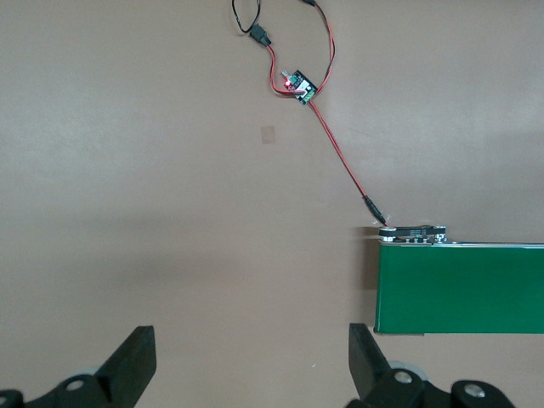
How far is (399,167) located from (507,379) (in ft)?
1.544

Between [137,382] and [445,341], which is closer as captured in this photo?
[137,382]

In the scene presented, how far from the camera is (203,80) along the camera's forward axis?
1.826 ft

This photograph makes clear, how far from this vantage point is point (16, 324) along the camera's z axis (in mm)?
602

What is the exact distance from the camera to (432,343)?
623 millimetres

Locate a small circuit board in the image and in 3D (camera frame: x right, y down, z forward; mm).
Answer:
(297,86), at (39, -204, 553)

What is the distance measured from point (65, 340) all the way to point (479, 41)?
912 millimetres

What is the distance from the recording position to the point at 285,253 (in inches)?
23.48

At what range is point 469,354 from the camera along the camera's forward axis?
0.627 m

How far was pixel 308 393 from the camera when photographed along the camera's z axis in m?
0.631

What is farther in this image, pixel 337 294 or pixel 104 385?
pixel 337 294

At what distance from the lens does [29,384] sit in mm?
617

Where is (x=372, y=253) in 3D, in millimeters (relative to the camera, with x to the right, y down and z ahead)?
(178, 84, 599)

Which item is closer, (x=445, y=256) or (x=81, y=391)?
(x=81, y=391)

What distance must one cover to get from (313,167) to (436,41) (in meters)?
0.297

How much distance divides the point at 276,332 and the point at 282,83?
1.470ft

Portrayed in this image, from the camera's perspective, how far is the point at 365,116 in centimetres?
56.8

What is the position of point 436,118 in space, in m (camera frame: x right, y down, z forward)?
(0.282, -0.155, 0.571)
